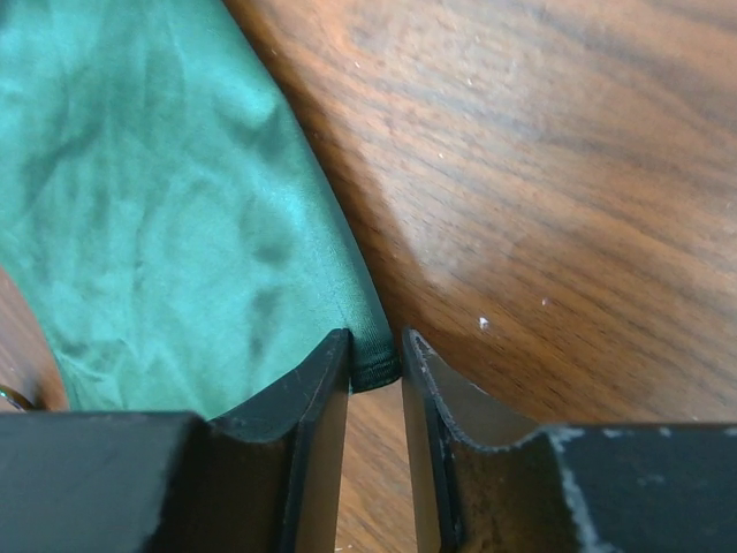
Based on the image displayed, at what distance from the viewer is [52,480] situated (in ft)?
0.102

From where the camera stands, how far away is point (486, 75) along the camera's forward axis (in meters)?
0.123

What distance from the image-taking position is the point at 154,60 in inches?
7.05

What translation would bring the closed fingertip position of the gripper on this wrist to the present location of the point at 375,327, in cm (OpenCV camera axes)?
(0.1, -0.3, 0.3)

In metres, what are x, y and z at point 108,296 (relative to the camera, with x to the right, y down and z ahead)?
(-0.147, 0.007, 0.245)

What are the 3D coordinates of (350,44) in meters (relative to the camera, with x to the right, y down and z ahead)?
(-0.008, -0.075, 0.140)

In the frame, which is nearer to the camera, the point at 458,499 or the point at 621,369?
the point at 458,499

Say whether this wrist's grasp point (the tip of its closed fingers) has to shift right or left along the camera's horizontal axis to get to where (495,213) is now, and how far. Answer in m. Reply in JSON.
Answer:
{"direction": "right", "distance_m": 0.036}

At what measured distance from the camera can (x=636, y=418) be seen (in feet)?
0.413

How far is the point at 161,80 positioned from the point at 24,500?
18.9 centimetres

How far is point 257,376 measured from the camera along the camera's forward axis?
0.650 ft

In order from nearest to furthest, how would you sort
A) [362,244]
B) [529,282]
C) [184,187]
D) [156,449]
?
[156,449]
[529,282]
[362,244]
[184,187]

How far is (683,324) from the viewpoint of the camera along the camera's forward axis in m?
0.114

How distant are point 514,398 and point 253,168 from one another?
121 millimetres

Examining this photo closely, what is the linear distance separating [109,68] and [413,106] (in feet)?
0.476

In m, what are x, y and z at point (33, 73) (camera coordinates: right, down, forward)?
(-0.169, -0.103, 0.220)

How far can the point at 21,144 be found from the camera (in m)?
0.246

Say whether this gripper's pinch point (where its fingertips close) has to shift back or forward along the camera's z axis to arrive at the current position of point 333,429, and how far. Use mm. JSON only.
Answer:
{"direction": "back", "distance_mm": 41}

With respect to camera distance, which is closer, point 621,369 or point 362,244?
point 621,369

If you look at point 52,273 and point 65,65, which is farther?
point 52,273

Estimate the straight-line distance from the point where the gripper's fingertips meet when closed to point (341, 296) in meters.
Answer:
0.020

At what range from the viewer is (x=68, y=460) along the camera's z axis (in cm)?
3.2

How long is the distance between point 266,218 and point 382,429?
92 mm

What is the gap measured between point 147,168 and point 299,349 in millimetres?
107

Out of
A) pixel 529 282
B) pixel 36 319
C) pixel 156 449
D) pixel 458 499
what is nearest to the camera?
pixel 156 449

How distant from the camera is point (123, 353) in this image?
0.251 m
